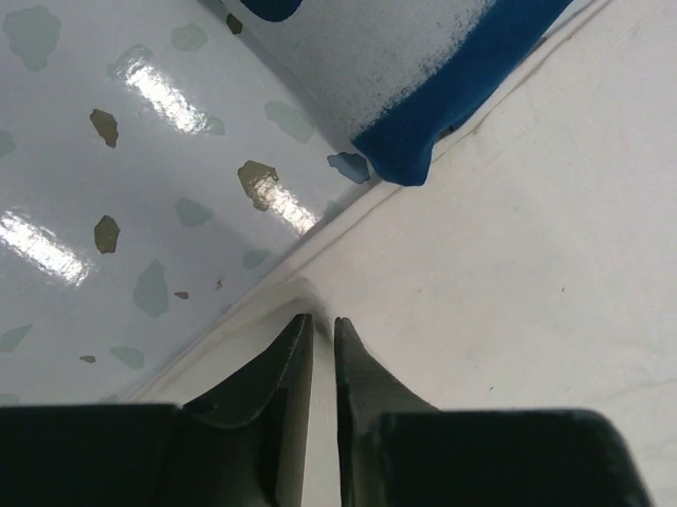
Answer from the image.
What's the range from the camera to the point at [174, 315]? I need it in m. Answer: approx. 0.162 metres
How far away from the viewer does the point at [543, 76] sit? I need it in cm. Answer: approx. 19.0 centimetres
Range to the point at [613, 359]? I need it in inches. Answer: approx. 9.7 inches
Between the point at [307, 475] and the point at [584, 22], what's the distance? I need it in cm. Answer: approx. 25.2 centimetres
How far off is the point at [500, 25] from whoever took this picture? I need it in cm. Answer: approx. 14.1 centimetres
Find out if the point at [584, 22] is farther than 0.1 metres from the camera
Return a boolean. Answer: true
